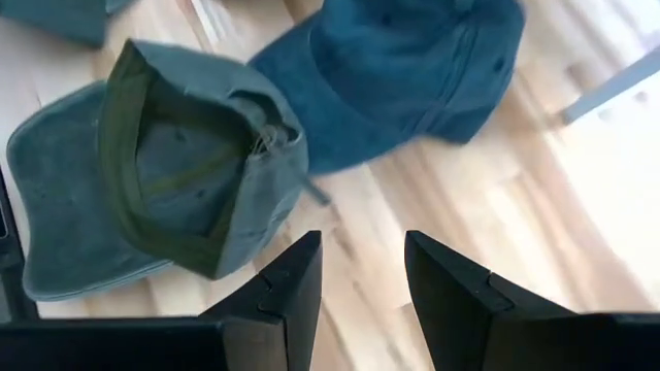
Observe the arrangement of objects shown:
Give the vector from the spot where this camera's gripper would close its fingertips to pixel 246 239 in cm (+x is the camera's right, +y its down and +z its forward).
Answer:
(-7.1, 1.8, 11.8)

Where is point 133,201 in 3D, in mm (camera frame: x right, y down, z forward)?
(-180, 14, 294)

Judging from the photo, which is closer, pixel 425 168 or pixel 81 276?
pixel 81 276

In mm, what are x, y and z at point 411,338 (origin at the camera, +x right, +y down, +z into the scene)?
(63, 128, 277)

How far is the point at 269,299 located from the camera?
0.06 m

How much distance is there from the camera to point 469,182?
0.31 metres

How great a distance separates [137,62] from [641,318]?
324mm

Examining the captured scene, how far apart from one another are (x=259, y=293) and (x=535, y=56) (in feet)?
1.25

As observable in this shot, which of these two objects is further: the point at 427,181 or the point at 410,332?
the point at 427,181

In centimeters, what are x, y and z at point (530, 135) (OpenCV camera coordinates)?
(18.6, -4.8, 31.7)

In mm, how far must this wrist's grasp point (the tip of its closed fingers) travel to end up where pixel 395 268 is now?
193

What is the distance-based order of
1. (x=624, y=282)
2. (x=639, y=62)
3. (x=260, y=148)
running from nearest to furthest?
(x=260, y=148), (x=639, y=62), (x=624, y=282)

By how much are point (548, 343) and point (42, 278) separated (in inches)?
13.14

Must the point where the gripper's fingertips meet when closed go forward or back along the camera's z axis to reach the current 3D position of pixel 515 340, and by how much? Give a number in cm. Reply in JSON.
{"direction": "back", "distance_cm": 5.8}

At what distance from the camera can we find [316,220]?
301 millimetres

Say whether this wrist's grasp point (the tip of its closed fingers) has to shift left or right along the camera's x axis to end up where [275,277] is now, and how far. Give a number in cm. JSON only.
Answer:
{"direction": "left", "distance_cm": 2.3}

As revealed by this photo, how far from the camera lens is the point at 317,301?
0.09 metres

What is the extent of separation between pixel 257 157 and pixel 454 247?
0.19 m

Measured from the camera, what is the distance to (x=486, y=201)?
0.30 metres

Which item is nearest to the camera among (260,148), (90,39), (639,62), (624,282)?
(260,148)

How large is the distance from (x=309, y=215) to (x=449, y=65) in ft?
0.55

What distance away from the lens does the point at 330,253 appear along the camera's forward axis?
0.29 metres

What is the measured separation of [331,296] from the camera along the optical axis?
28.5 centimetres

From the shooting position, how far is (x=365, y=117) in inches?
11.40

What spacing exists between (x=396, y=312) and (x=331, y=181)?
0.417 ft

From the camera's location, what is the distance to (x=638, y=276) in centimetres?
28.6
